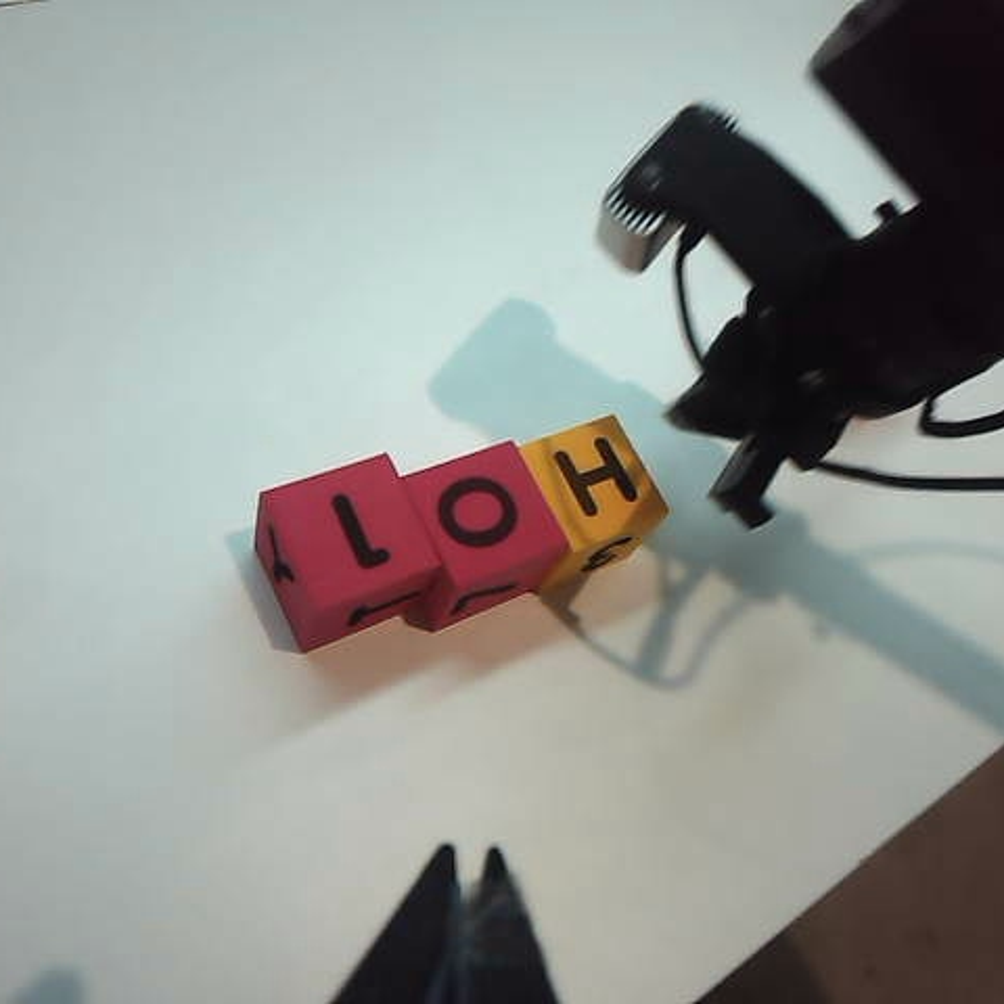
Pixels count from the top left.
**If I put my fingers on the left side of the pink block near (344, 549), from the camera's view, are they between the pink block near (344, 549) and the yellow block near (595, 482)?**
no

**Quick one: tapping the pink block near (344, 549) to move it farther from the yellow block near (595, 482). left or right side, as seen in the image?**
right

